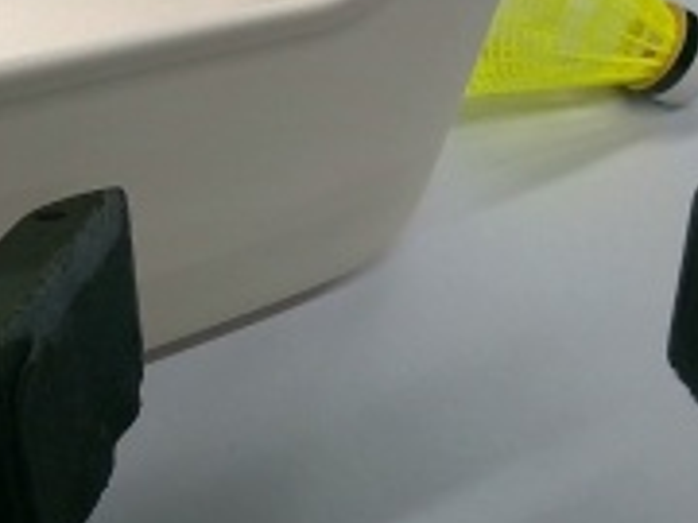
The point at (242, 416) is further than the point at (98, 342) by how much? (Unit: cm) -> Approx. 7.5 cm.
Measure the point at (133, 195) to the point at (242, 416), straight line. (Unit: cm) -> Approx. 5.9 cm.
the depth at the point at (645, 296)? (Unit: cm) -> Approx. 20.5 cm.
